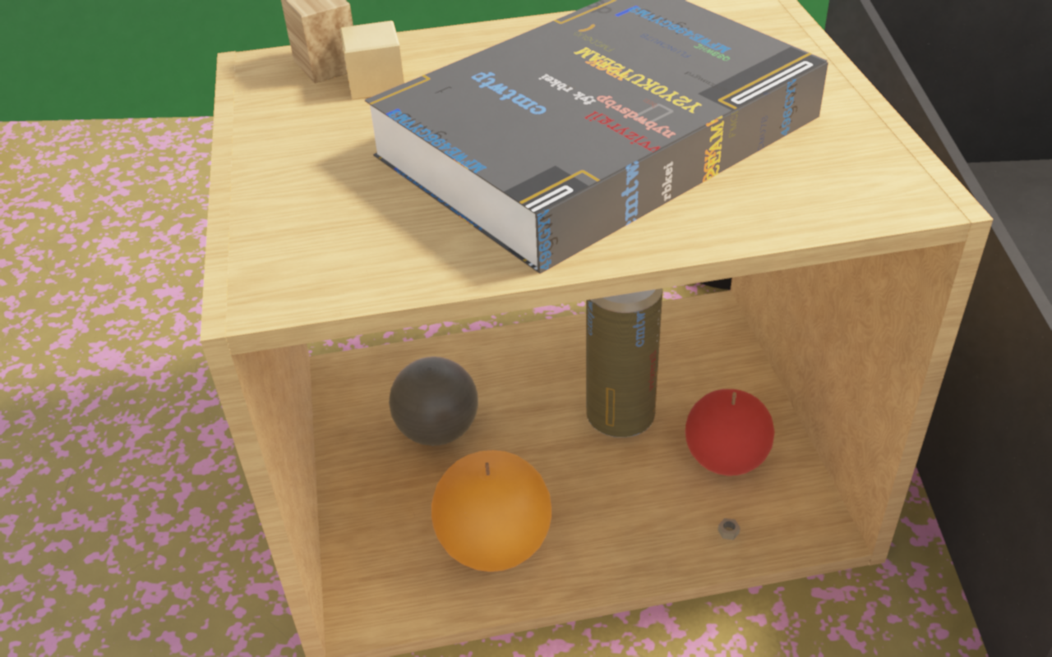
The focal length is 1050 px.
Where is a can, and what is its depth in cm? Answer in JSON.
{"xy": [622, 361], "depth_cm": 74.0}
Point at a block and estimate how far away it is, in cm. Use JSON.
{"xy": [371, 58], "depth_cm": 62.7}
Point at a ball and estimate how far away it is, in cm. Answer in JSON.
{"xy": [433, 401], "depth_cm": 75.6}
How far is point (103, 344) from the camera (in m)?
0.919
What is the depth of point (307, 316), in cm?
49.3
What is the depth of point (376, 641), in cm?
67.6
